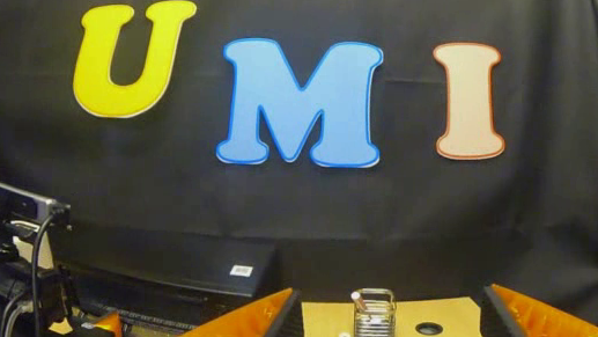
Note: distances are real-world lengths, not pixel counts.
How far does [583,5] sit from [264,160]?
0.99 m

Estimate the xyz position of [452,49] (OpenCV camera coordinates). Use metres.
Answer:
(0.345, -0.312, 0.751)

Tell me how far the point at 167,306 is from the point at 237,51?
0.60 m

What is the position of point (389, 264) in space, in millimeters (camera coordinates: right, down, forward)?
(192, 247, 784)

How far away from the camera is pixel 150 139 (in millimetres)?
815

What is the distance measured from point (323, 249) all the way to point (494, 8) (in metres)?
0.78

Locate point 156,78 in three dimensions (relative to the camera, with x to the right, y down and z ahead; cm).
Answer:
(-34.7, -22.8, 80.7)

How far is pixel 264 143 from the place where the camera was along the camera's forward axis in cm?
78.8

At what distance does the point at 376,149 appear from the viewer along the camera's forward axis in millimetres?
768

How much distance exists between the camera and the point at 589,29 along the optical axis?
2.290ft

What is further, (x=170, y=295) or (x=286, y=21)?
(x=286, y=21)

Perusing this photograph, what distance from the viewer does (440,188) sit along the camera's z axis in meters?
0.76

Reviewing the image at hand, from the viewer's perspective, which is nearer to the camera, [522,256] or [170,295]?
[170,295]

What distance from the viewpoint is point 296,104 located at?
77.7 cm

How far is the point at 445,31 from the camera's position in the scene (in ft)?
2.47

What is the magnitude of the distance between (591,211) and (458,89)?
0.50 metres

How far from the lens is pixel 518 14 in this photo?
0.74 meters

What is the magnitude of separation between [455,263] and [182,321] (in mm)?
608

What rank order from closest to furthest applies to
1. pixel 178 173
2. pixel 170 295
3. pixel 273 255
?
1. pixel 170 295
2. pixel 273 255
3. pixel 178 173

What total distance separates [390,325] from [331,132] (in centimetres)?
45.4

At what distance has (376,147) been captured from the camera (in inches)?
30.40

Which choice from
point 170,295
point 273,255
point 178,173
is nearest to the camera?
point 170,295

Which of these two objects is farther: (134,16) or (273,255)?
(134,16)
